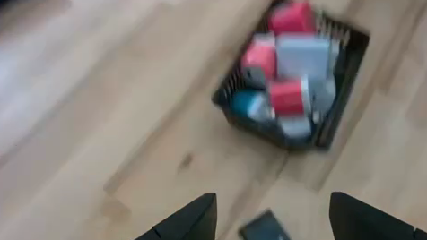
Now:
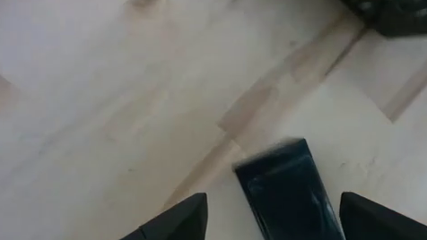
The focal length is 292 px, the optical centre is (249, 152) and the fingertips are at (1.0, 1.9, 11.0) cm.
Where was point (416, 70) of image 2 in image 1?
[322, 167]
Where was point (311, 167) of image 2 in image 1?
[278, 223]
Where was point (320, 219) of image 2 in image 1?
out of view
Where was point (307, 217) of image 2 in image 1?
out of view
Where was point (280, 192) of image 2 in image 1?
[263, 236]
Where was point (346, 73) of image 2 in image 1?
[286, 176]
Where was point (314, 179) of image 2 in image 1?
[281, 230]
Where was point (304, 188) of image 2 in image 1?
[277, 235]
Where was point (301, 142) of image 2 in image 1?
[269, 211]
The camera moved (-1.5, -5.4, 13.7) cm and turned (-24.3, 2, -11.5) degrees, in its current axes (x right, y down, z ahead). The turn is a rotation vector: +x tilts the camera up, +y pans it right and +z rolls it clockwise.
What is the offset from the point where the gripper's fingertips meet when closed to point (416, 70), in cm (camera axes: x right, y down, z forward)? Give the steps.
Match in image 1: (322, 167)
Lens distortion: small
Corrected for the turn = (322, 167) rotated by (24.3, -2, 11.5) degrees = (324, 54)
Shift in x = 324 − 416 = -92 px
Pixels from centre = 324 − 249 = 75 px
Depth = (focal length × move right − pixels from centre × move ahead) ÷ shift = (292 × (-1.5) − 75 × 13.7) ÷ (-92) = (-438 − 1027.5) ÷ (-92) = -1465.5 ÷ (-92) = 15.9 cm
Right of the camera ≈ 9.2 cm
Down from the camera ≈ -4.6 cm
From the fingertips = (right, down, depth) − fingertips = (9.2, -4.6, 15.9) − (1.0, 1.9, 11.0) = (8.2, -6.5, 4.9) cm
Would closing now pinch that exact spot? no
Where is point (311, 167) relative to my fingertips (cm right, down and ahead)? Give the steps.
Match in image 1: (278, 223)
Lens distortion: small
Corrected for the turn = (278, 223) rotated by (24.3, -2, 11.5) degrees = (265, 101)
Shift in y = 101 − 167 = -66 px
Pixels from centre = 101 − 152 = -51 px
Depth = (focal length × move down − pixels from centre × move ahead) ÷ shift = (292 × (-5.4) − (-51) × 13.7) ÷ (-66) = (-1576.8 − (-698.7)) ÷ (-66) = -878.1 ÷ (-66) = 13.3 cm
Right of the camera = (x − centre x) × depth ÷ focal length = (311 − 249) × 13.3 ÷ 292 = 2.8 cm
Down from the camera = (y − centre y) × depth ÷ focal length = (167 − 152) × 13.3 ÷ 292 = 0.7 cm
From the fingertips = (right, down, depth) − fingertips = (2.8, 0.7, 13.3) − (1.0, 1.9, 11.0) = (1.8, -1.2, 2.3) cm
Would closing now pinch that exact spot? no
